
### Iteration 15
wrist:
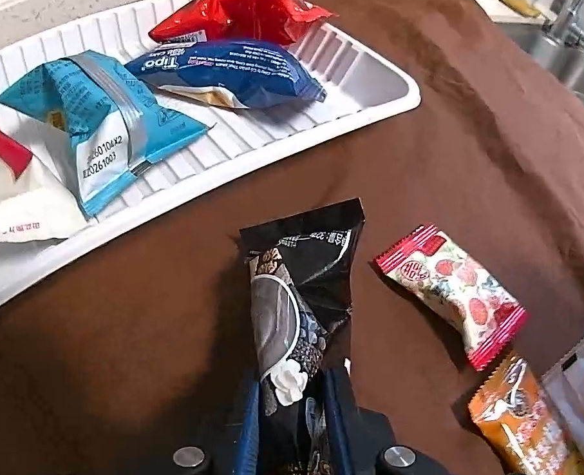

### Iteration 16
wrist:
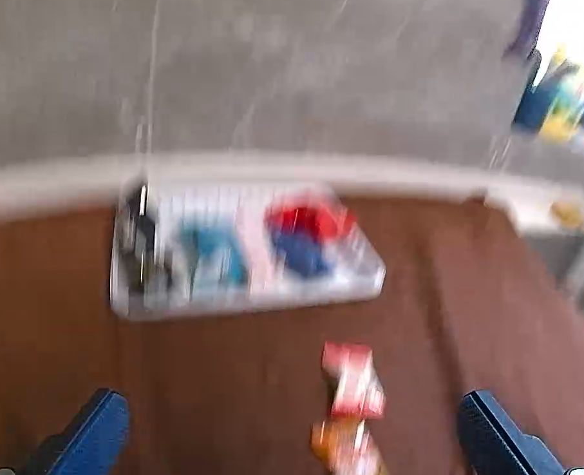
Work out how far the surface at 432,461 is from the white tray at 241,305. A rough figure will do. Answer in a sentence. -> The surface at 432,461 and the white tray at 241,305 are 22cm apart.
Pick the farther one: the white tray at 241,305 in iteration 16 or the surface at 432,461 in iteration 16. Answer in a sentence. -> Comparing how far the white tray at 241,305 in iteration 16 and the surface at 432,461 in iteration 16 are from the camera, the farther is the white tray at 241,305 in iteration 16.
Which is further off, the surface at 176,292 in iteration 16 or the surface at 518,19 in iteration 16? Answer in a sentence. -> Measured from the camera, the farther of the surface at 176,292 in iteration 16 and the surface at 518,19 in iteration 16 is the surface at 518,19 in iteration 16.
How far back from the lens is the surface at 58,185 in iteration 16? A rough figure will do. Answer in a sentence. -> The surface at 58,185 in iteration 16 lies at roughly 45cm from the camera.
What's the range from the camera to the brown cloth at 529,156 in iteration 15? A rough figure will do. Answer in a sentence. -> The brown cloth at 529,156 in iteration 15 has a depth from the camera of 27cm.
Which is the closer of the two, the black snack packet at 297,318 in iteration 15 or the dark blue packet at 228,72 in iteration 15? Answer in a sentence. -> For the black snack packet at 297,318 in iteration 15 versus the dark blue packet at 228,72 in iteration 15, closer to the camera is the black snack packet.
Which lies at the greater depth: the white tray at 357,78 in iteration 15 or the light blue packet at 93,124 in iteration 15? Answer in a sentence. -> From the camera's viewpoint, the farther of the white tray at 357,78 in iteration 15 and the light blue packet at 93,124 in iteration 15 is the white tray.
